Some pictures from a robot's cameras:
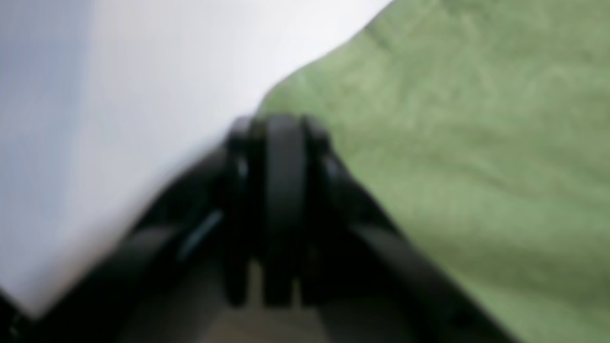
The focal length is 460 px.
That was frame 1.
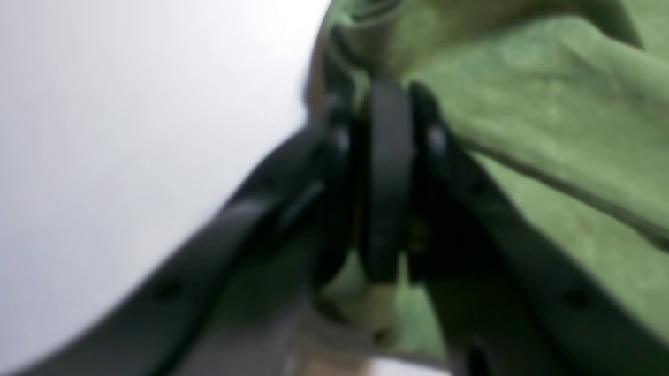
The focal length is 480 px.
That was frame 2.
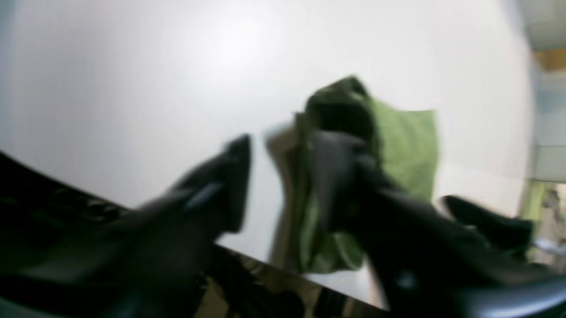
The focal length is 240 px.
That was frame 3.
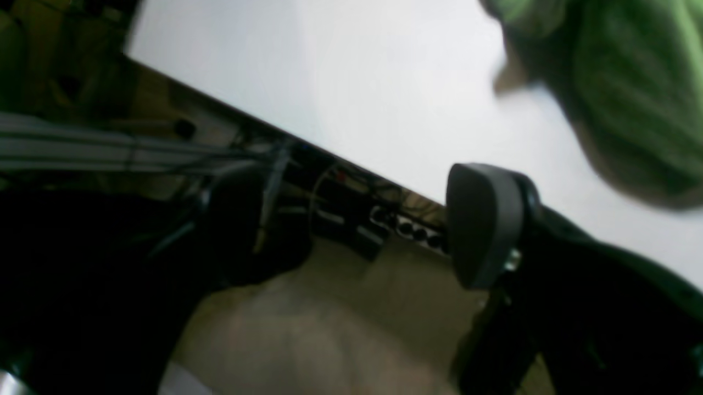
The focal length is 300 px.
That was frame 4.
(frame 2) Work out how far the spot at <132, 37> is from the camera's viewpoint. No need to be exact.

Looks like 120 millimetres.

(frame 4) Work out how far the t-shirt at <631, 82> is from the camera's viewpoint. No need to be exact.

I'd say 131 millimetres.

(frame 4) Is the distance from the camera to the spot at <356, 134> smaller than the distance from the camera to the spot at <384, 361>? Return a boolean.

True

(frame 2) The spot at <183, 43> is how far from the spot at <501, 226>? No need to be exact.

approx 92 millimetres

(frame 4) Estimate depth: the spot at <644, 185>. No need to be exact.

That's 140 millimetres.

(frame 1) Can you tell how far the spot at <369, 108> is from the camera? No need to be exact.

Maybe 188 millimetres.

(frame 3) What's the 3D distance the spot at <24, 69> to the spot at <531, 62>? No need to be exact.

They're about 912 millimetres apart.

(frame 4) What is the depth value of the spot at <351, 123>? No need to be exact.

Maybe 184 millimetres.

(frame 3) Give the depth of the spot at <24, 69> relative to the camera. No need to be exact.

The depth is 142 millimetres.

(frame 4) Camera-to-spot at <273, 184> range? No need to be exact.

About 1015 millimetres from the camera.

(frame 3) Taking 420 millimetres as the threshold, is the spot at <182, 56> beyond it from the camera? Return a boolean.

False

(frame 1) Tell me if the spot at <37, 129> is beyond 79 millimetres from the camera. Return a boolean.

True

